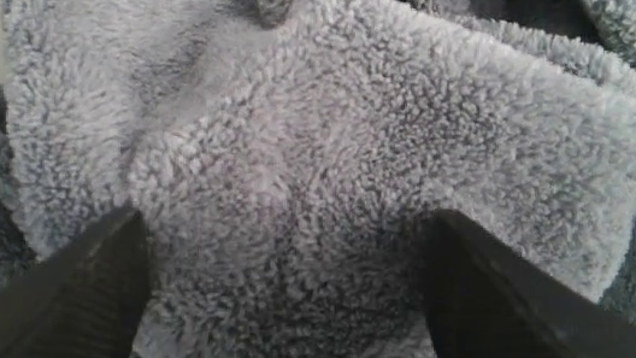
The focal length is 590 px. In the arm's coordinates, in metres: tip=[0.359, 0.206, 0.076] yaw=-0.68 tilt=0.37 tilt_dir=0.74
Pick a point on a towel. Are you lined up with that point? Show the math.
Towel: pixel (289, 53)
Where the gripper would land: (287, 283)
Offset right in the image ≈ -0.001 m
Offset up in the image ≈ 0.047 m
Image right, in the arm's axes = (cos(yaw), sin(yaw)) = (cos(-0.68), sin(-0.68)) = (0.778, -0.629)
Image up, in the arm's axes = (-sin(yaw), cos(yaw)) = (0.629, 0.778)
Move = offset right * image right + offset up * image up = -0.001 * (0.778, -0.629) + 0.047 * (0.629, 0.778) = (0.029, 0.037) m
Goal = tip + move = (0.359, 0.206) + (0.029, 0.037) = (0.388, 0.243) m
Length of the move = sqrt(0.029^2 + 0.037^2) = 0.047 m
Lined up (within 0.02 m)? 0.047 >= 0.02, so no
